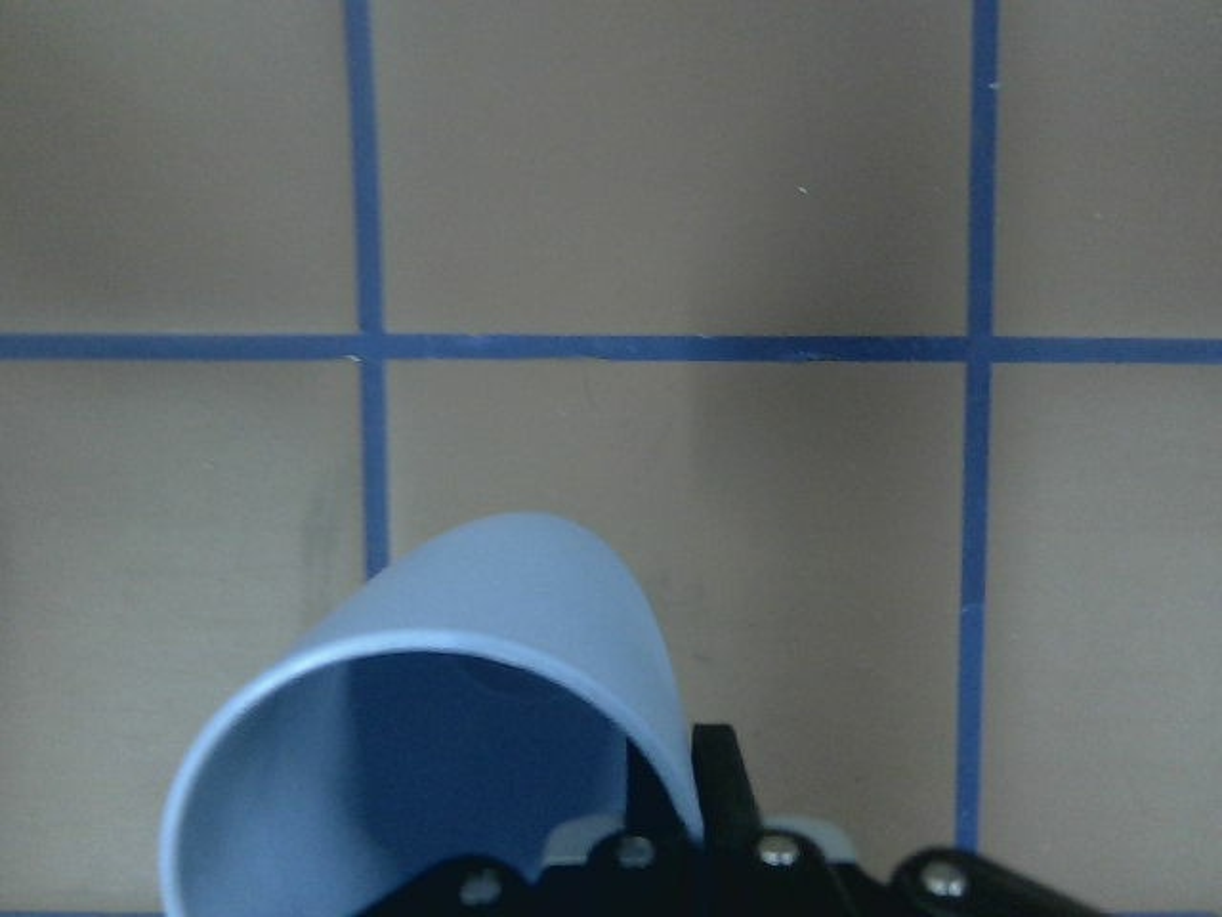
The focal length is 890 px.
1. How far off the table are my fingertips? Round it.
about 19 centimeters
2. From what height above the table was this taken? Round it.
about 35 centimeters
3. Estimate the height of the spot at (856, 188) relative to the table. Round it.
about 0 centimeters
